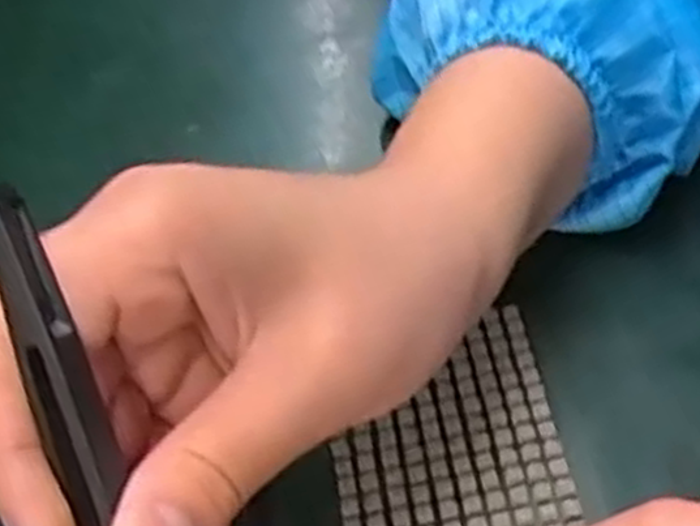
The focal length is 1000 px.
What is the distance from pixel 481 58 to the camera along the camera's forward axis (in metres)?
0.272

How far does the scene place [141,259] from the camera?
0.602 feet

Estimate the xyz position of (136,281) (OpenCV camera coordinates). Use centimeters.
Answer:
(-3.7, 0.3, 18.4)

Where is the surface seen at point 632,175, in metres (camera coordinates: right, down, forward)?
(0.084, -0.026, 0.292)

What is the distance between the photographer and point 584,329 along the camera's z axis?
280 mm

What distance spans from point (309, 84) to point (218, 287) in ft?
0.663

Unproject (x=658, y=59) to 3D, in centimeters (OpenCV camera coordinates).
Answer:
(8.5, -5.6, 26.9)

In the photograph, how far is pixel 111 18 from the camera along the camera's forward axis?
44.9 cm

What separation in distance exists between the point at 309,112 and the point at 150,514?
0.719 ft

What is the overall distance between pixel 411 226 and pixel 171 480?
6.8 cm

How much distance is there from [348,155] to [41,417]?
20.6 cm

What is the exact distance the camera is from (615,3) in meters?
0.265

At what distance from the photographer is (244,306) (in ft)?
0.630

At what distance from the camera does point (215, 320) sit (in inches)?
7.58

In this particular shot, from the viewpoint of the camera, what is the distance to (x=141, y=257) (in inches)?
7.22

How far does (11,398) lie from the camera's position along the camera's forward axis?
17.4 cm

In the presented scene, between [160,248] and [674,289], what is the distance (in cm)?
16.8
